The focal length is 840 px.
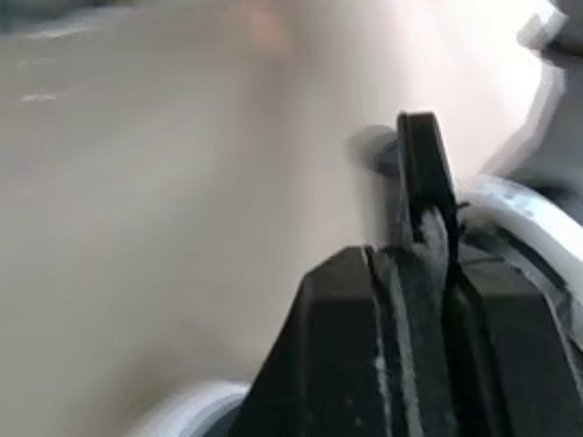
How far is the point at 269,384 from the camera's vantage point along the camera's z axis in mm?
71

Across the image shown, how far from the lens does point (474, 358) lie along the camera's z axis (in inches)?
2.68

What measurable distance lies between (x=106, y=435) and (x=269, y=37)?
0.483ft

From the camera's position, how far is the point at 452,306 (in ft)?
0.249

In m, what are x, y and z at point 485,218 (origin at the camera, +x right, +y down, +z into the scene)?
(0.048, 0.000, 0.206)

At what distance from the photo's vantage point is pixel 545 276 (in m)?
0.188

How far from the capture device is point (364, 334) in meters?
0.071

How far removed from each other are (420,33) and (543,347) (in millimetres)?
355

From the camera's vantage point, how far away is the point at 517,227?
198 millimetres

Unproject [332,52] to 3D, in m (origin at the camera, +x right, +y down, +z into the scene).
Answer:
(0.016, -0.064, 0.326)

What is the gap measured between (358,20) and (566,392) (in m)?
0.301

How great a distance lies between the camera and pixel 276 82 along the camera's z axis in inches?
11.42

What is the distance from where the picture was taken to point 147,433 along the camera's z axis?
206 millimetres

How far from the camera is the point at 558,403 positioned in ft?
0.208

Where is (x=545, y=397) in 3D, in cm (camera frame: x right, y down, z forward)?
(1.9, 1.4, 6.4)
